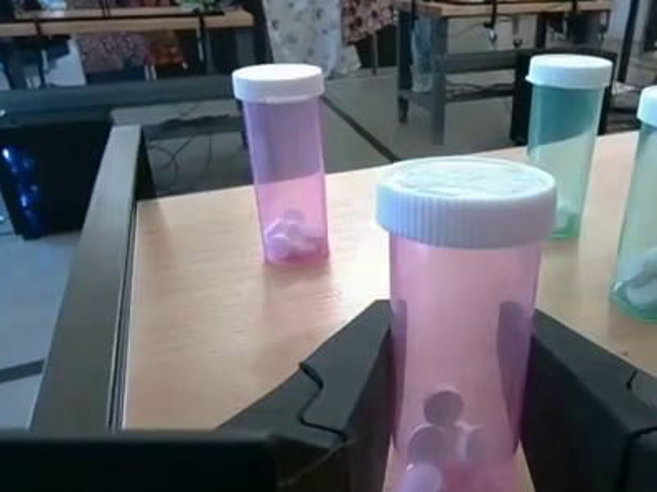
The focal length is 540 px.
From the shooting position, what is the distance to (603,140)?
276 millimetres

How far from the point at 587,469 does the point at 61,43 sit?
329.0 cm

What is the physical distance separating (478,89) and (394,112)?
0.782 m

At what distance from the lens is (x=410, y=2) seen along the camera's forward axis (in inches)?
120.61

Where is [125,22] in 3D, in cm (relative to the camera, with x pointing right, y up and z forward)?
(-89.4, 100.4, 251.5)

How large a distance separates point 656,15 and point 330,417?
174.74 inches

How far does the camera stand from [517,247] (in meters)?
0.073

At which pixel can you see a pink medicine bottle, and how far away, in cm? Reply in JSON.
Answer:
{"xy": [460, 287], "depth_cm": 7.6}

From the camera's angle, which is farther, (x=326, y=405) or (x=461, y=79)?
(x=461, y=79)

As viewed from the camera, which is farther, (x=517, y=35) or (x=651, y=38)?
(x=651, y=38)

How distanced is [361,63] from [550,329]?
15.808ft

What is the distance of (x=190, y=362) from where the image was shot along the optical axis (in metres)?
0.142

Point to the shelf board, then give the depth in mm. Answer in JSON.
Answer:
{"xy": [201, 321], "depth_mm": 158}

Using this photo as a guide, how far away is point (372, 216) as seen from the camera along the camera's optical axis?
0.209 meters

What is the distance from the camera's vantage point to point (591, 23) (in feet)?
10.290

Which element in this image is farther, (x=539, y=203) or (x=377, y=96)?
(x=377, y=96)

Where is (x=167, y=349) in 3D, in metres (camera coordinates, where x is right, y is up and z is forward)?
(-0.042, -0.027, 0.148)

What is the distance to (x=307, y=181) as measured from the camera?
6.54 inches

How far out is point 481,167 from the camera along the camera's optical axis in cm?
8.4
